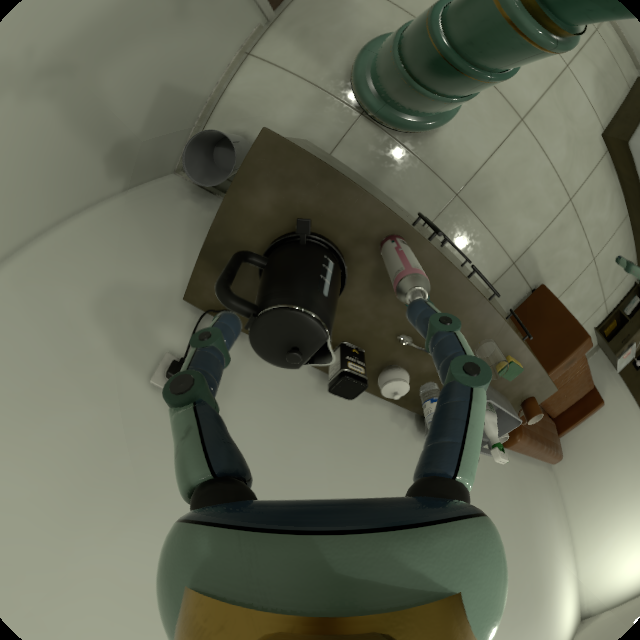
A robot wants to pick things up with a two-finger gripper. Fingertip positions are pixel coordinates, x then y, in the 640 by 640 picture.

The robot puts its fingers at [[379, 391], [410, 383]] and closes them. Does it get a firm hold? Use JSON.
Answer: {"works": true}

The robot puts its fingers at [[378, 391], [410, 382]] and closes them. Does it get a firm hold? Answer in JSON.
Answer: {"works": true}

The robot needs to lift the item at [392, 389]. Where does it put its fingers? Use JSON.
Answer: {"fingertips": [[378, 389], [411, 383]]}

